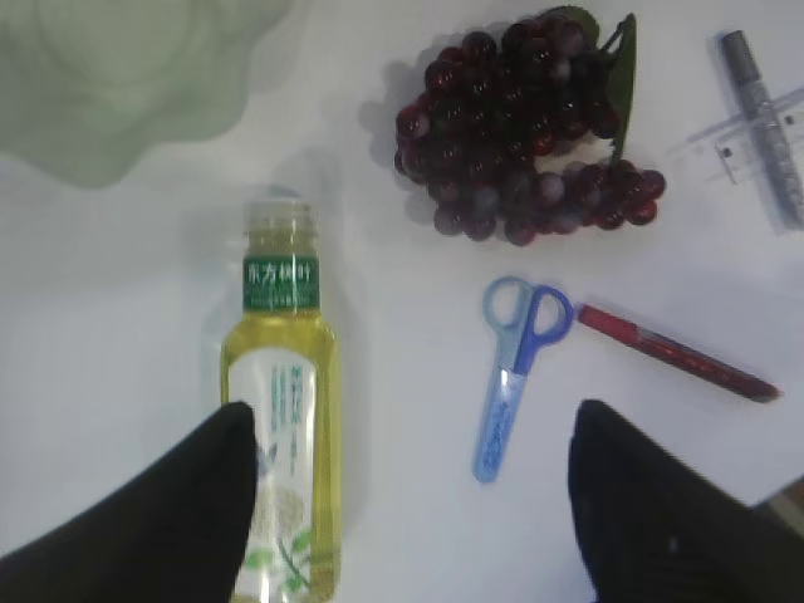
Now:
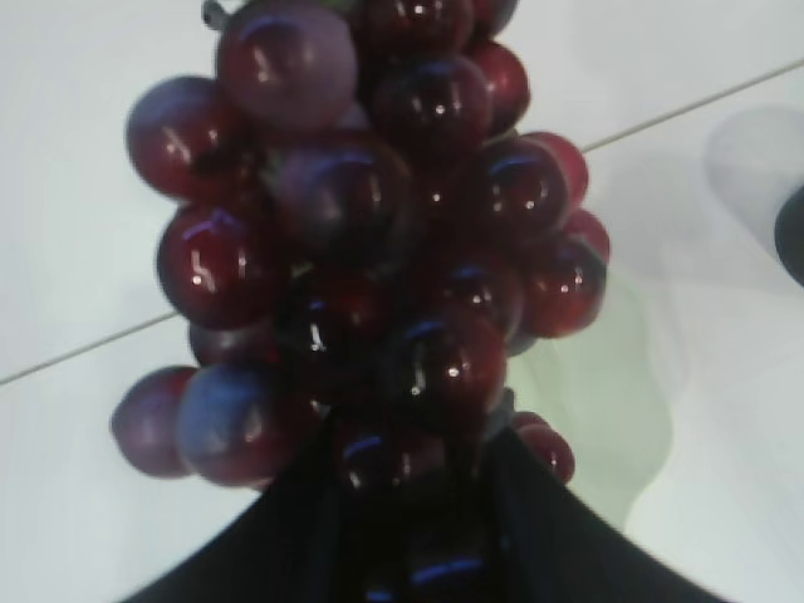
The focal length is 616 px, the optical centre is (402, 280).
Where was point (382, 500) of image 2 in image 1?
moved
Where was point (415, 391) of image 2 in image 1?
moved
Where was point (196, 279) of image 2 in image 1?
moved
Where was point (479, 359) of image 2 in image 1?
moved
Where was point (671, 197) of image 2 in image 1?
out of view
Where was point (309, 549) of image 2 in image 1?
on the gripper
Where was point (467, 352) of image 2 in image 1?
moved
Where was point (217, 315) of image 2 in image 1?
moved
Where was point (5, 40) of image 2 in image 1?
out of view
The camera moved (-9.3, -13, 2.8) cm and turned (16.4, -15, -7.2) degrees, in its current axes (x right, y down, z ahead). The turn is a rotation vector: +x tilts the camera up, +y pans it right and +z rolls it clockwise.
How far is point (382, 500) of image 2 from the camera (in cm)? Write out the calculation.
Same point in image 1: it moved, so can't triangulate
Depth ≈ 8.4 cm
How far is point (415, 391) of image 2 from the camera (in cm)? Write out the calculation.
Same point in image 1: it moved, so can't triangulate
Depth ≈ 8.1 cm
